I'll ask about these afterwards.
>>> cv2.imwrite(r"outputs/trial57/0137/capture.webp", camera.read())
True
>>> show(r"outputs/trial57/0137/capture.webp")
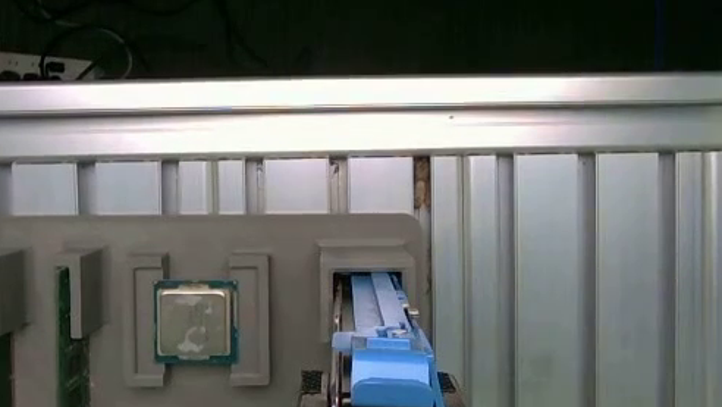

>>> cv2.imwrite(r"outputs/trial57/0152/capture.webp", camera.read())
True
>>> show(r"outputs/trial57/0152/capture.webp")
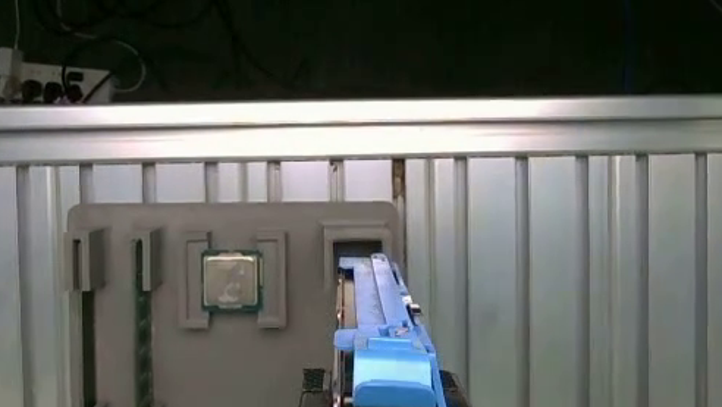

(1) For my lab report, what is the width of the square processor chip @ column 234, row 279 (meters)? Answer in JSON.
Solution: {"answer_m": 0.037}
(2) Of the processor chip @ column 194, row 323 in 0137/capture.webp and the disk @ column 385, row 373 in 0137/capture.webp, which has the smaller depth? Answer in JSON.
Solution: {"answer": "disk"}
